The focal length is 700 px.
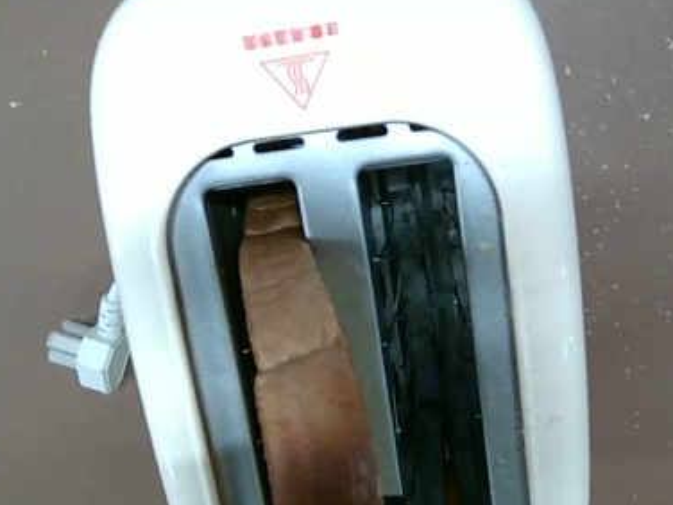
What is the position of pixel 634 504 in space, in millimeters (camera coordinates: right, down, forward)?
(162, 137, 361)

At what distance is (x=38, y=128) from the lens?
13.90 inches

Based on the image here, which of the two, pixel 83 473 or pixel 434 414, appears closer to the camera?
pixel 434 414

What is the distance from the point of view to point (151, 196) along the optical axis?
0.18 meters

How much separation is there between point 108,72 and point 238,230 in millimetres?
53

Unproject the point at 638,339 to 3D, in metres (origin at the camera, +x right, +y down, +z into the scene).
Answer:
(0.154, 0.044, 0.342)

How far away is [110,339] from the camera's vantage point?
0.35 m

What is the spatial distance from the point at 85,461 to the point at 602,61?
34.1cm

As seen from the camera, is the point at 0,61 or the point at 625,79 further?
the point at 0,61

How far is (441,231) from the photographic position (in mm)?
189

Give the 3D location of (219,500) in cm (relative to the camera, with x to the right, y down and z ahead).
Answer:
(-3.4, 7.3, 20.4)

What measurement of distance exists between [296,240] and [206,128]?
3.6cm

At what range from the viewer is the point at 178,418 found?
19.9cm

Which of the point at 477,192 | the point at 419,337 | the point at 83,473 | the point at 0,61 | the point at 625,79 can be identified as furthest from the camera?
the point at 83,473

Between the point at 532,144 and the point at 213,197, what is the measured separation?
8.5cm

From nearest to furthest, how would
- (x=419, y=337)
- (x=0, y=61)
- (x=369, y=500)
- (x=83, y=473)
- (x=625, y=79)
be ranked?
1. (x=369, y=500)
2. (x=419, y=337)
3. (x=625, y=79)
4. (x=0, y=61)
5. (x=83, y=473)

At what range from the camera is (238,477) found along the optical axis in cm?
20.3

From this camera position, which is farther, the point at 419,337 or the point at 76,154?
the point at 76,154

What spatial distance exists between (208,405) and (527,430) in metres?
0.09

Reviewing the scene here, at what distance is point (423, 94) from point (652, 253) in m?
0.21

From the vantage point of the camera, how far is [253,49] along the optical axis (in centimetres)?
17.3

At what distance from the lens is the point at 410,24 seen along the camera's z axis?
0.556 ft

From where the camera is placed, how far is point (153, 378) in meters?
0.20
